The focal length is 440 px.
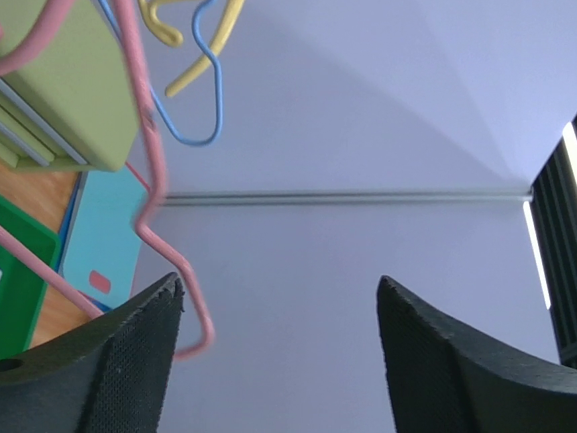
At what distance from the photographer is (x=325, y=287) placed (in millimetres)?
1019

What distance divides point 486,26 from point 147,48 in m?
0.549

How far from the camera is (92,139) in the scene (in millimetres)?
572

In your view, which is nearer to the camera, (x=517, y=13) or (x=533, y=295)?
(x=517, y=13)

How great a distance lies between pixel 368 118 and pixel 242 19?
31.9 cm

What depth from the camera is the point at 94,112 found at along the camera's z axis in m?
0.563

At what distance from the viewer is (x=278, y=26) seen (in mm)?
700

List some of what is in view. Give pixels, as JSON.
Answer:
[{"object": "hanger", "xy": [151, 139]}]

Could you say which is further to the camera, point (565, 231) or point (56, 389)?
point (565, 231)

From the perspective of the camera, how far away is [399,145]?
943 millimetres

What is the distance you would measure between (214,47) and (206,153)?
75.4 cm

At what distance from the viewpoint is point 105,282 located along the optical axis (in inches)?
34.73

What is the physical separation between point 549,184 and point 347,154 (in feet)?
10.252

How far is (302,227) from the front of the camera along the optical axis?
1.102 m

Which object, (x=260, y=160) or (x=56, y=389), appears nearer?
(x=56, y=389)

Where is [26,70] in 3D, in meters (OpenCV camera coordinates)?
(-0.277, -0.154, 0.453)

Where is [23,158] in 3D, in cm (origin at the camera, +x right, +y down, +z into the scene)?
(-40.5, -8.9, 65.3)

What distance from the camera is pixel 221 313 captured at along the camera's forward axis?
3.353ft
